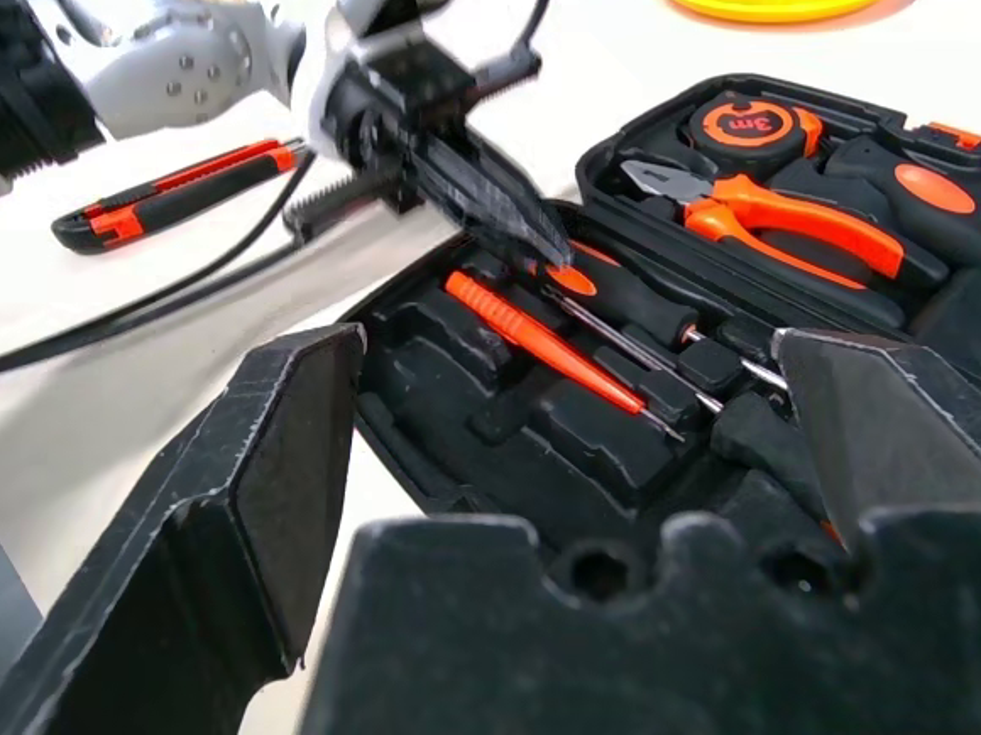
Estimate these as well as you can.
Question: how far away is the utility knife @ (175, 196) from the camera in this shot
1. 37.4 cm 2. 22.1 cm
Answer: 1.

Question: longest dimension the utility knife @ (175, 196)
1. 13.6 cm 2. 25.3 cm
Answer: 1.

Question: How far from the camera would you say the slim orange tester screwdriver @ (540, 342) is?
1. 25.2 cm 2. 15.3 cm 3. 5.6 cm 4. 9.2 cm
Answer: 1.

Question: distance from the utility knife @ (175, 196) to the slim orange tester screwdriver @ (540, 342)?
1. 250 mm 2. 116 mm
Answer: 1.

